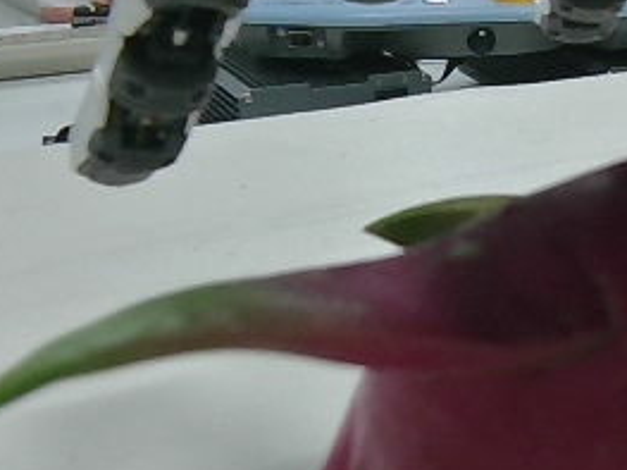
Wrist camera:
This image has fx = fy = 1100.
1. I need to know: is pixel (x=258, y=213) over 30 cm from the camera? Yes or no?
Yes
